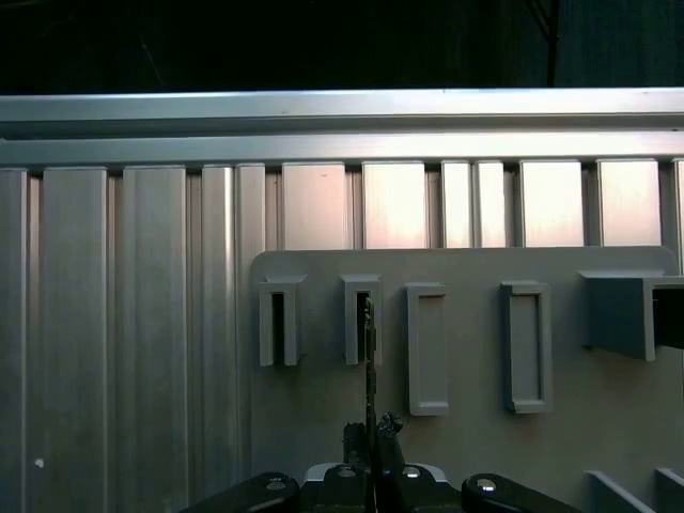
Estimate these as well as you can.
Q: Tell me how far into the scene pixel (104,144) sits, measured from the camera.
A: It's 210 mm away.
Q: Need the farther of pixel (351,463) and pixel (270,138) from the camera.
A: Pixel (270,138) is the farther one.
Q: Find the distance between pixel (311,353) and the camera.
A: That's 202 mm.
Q: I'm wondering how far pixel (351,463) is from pixel (104,144).
A: Looks like 189 mm.
Q: How far away from the viewer does pixel (563,262) sit?
A: Around 206 mm.
